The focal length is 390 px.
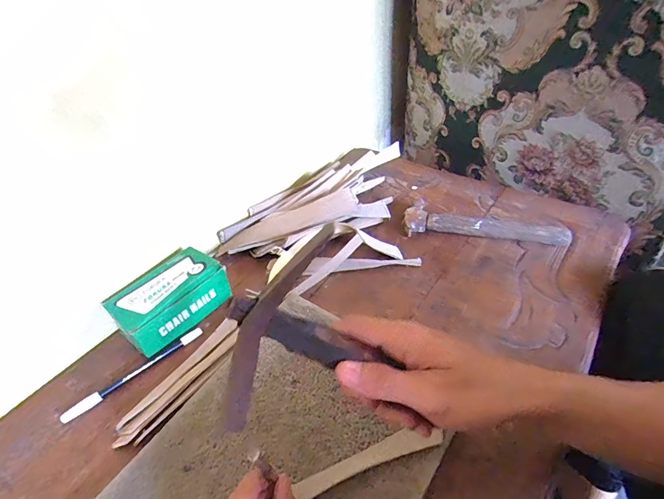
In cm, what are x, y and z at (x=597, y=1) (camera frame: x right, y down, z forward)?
(30.9, -28.8, 45.0)

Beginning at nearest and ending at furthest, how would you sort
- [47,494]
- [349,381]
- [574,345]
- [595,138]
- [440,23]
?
[349,381]
[47,494]
[574,345]
[595,138]
[440,23]

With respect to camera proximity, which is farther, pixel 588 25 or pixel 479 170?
pixel 479 170

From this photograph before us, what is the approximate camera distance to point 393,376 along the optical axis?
23.9 cm

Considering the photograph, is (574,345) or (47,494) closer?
(47,494)

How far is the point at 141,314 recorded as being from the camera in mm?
406

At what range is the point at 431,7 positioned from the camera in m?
0.596

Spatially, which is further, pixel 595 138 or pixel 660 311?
pixel 595 138

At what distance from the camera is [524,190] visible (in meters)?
0.636

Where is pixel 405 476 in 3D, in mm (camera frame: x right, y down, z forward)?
(58, 181, 308)

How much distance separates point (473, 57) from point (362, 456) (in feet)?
1.849

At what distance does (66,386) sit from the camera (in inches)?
15.96

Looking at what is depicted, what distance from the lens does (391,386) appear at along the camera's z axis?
237 mm

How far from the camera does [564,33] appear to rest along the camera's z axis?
0.491 metres

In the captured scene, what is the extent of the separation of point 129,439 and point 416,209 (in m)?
0.436

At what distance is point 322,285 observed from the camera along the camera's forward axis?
0.488 m

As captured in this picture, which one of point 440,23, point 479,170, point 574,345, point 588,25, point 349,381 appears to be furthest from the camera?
point 479,170

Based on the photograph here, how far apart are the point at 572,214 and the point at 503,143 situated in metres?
0.152

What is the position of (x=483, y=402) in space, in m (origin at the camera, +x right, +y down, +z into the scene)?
(0.092, 0.092, 0.234)

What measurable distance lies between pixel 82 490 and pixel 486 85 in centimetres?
69.4

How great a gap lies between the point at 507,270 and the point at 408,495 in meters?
0.295

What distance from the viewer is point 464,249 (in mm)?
514

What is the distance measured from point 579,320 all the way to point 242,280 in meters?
0.395
